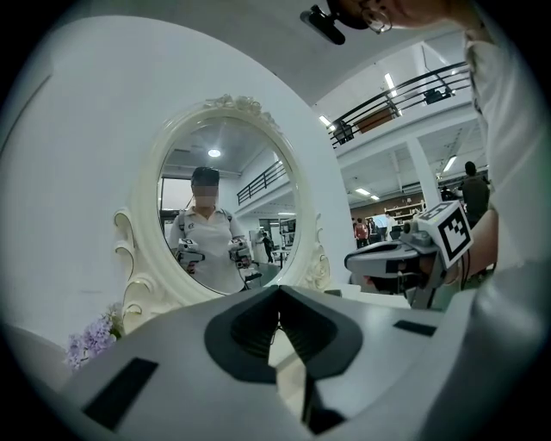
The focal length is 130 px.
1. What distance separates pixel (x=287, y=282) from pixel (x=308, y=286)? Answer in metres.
0.113 metres
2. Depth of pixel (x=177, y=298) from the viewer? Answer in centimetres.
18.7 centimetres
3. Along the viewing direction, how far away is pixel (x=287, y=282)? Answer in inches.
14.0 inches
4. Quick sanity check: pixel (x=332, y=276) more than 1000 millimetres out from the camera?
no
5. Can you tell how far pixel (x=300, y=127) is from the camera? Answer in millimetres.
607 millimetres
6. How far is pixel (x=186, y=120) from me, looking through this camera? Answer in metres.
0.239 metres
